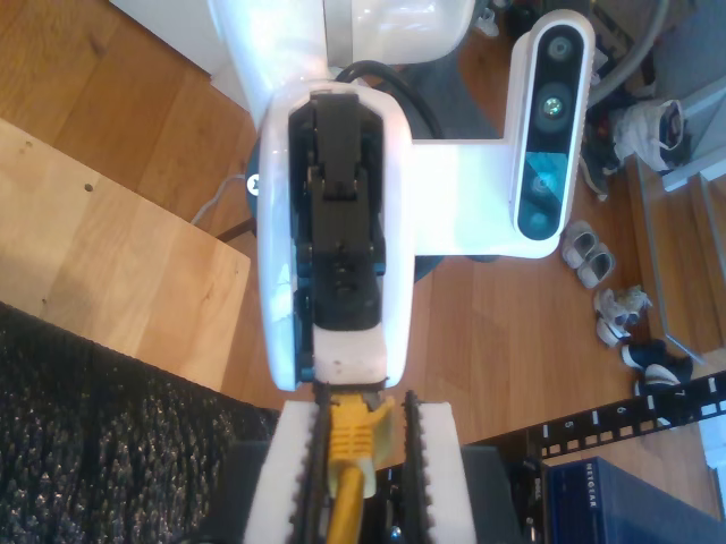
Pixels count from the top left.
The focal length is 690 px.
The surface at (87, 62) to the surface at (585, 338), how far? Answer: About 2.21 metres
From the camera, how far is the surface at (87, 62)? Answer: About 1.68 metres
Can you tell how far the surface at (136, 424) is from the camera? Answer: About 0.50 metres
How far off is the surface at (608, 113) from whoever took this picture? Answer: About 3.82 metres
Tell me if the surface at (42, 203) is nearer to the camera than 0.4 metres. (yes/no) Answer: No
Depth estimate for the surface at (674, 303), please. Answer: About 3.28 metres
